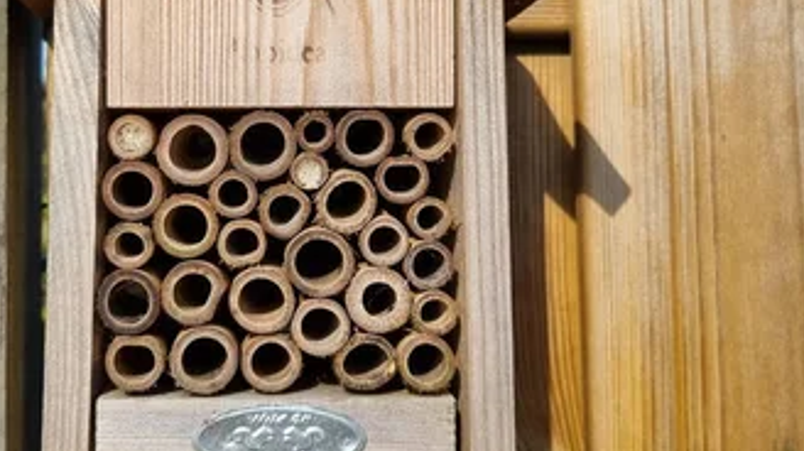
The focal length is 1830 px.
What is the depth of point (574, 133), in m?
0.626
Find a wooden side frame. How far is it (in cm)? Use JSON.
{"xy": [72, 189], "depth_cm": 52.4}
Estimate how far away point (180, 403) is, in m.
0.515
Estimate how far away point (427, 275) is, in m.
0.537
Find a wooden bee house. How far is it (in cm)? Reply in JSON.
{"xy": [280, 87], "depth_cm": 53.3}
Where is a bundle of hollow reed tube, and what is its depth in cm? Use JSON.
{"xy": [280, 251], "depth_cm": 53.6}
